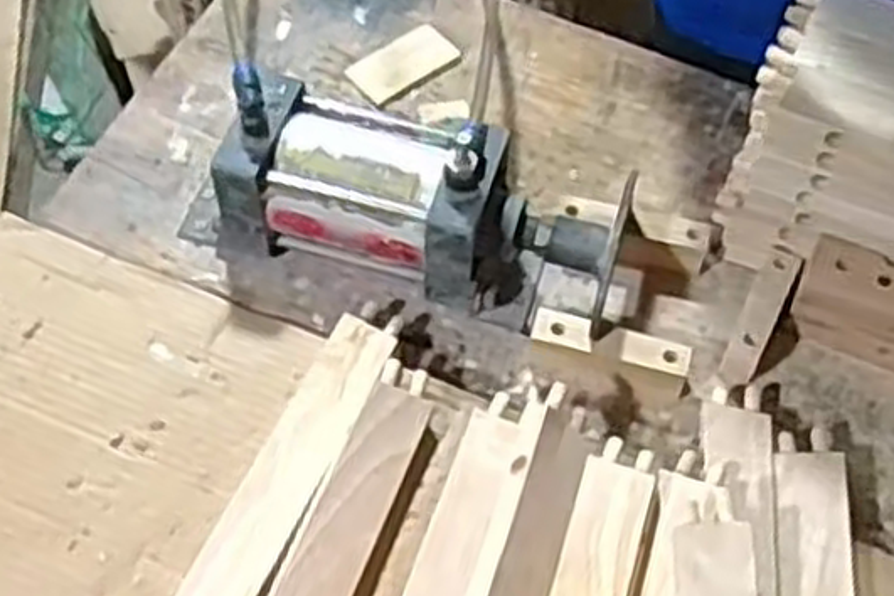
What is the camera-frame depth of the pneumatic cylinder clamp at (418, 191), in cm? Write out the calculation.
Edge pixels: (213, 158), (614, 250)
Physical size parallel to the image plane: about 28.4 cm
Size in the image = sqrt((614 - 213)^2 + (250 - 158)^2) = 411 px
Focal length: about 1170 px
Depth = focal length * physical size / size in the image = 1170 * 28.4 / 411 = 80.8 cm
